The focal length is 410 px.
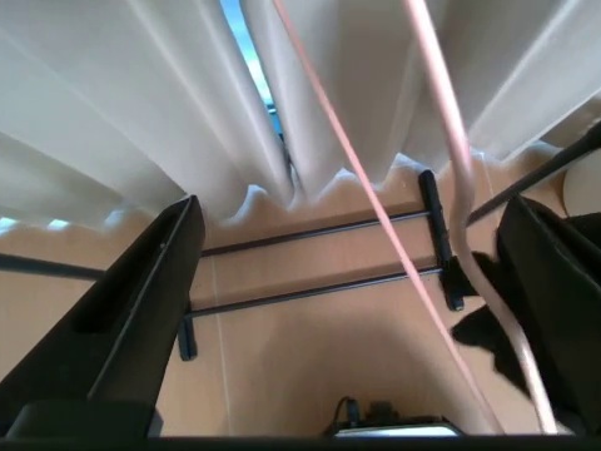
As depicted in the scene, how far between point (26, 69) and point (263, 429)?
0.959 metres

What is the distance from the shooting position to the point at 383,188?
1227mm

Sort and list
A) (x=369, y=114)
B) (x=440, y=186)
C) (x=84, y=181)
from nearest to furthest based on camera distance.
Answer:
(x=369, y=114) < (x=84, y=181) < (x=440, y=186)

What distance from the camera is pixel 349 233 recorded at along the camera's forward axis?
1.206 m

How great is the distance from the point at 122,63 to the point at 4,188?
23.54 inches

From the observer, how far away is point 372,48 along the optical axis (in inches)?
24.46

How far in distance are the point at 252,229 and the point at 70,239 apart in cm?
55.9

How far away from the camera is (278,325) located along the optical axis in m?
1.164

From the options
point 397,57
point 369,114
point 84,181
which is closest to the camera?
point 397,57

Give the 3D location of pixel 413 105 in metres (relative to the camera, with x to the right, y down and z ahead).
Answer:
(0.244, -0.258, 0.871)

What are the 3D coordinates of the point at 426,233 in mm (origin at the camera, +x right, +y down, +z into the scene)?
(368, 23, 1183)

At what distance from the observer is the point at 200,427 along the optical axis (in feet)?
3.667

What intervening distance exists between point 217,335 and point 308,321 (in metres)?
0.261

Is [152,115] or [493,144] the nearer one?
[152,115]

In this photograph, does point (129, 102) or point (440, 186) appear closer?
point (129, 102)

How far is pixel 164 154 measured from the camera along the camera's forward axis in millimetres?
797

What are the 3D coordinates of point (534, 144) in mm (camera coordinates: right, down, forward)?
(703, -244, 1193)

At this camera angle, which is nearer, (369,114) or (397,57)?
(397,57)

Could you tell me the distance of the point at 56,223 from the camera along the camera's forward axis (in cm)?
130.8

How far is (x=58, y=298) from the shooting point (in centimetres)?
124.6

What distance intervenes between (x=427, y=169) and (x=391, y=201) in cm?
14.0

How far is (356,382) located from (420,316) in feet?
0.828

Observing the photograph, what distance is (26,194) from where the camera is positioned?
1.014 meters
